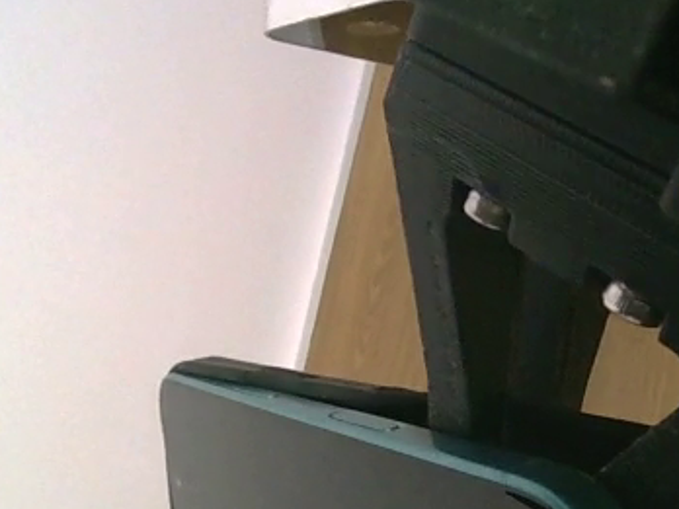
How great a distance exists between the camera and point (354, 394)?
137 millimetres

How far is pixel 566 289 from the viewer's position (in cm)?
10.9

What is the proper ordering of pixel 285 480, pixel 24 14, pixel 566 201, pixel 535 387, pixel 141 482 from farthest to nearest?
pixel 141 482 > pixel 24 14 > pixel 285 480 > pixel 535 387 > pixel 566 201

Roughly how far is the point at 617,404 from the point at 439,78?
0.306 m

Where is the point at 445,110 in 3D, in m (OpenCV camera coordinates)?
(0.013, -0.017, 0.090)

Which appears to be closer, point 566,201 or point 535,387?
point 566,201

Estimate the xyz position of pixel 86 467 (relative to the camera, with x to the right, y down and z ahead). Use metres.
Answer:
(-0.161, 0.137, 0.500)

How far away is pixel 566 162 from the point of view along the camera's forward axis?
78 mm

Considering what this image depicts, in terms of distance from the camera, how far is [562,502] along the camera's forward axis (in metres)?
0.082

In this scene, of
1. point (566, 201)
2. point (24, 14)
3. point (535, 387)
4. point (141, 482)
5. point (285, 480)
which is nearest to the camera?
point (566, 201)

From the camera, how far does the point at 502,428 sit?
10.8 cm

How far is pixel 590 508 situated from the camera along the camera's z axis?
0.081 m

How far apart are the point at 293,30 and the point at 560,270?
8.2 centimetres

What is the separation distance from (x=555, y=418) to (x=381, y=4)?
7.1cm

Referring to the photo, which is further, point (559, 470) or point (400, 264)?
point (400, 264)

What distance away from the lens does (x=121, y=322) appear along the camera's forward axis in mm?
517

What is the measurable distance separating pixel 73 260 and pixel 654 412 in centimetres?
35.8

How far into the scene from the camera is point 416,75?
0.301 ft

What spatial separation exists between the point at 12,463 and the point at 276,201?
25.1 centimetres

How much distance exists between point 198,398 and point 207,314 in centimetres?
38.2

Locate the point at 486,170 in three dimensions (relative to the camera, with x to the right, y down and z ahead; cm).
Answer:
(1.7, -1.0, 8.7)

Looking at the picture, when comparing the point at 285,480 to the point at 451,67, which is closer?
the point at 451,67

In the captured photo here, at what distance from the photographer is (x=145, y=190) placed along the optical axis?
1.738ft
